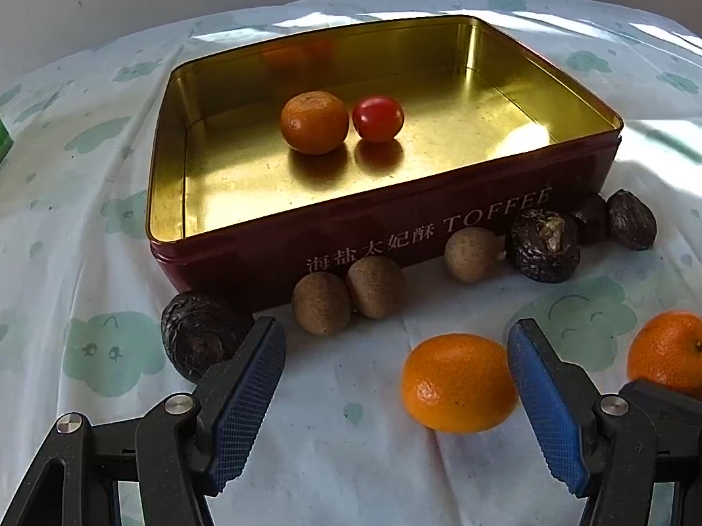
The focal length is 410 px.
Q1. Compared with panning left, does panning the camera right carry less or more chance of the gold tin tray near x=467, y=87 blocking the middle of the view?
A1. more

Q2. Subtracting the camera distance of the red tomato near x=379, y=114 from that of the orange near x=456, y=384, is the result positive or negative?
A2. negative

